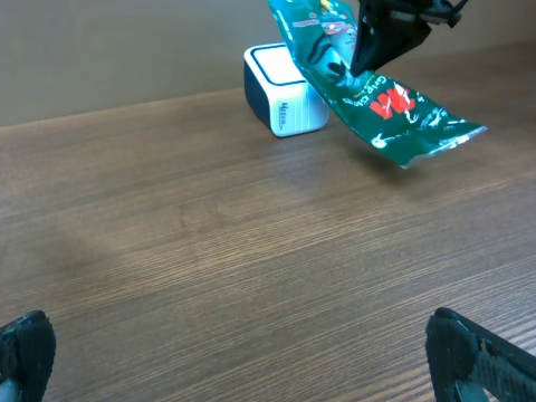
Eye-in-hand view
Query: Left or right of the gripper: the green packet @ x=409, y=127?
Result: right
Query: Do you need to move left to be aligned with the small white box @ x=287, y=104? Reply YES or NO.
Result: NO
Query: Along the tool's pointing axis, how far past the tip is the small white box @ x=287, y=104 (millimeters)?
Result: 398 mm
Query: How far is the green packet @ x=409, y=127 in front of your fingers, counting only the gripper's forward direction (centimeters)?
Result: 29.1 cm
